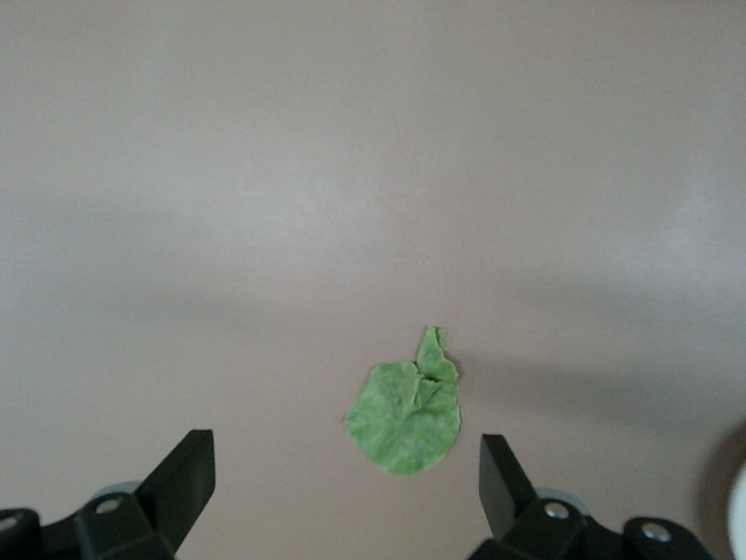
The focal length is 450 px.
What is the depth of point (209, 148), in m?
0.441
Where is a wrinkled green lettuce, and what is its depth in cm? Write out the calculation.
Pixel: (402, 420)
Edges: (361, 448), (457, 376)
Size in pixels = sqrt((457 - 361)^2 + (448 - 376)^2) = 120 px
Real size: about 11.9 cm
Distance = focal length * real size / size in pixels = 450 * 11.9 / 120 = 44.6 cm
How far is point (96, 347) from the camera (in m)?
0.475
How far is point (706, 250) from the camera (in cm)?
38.3
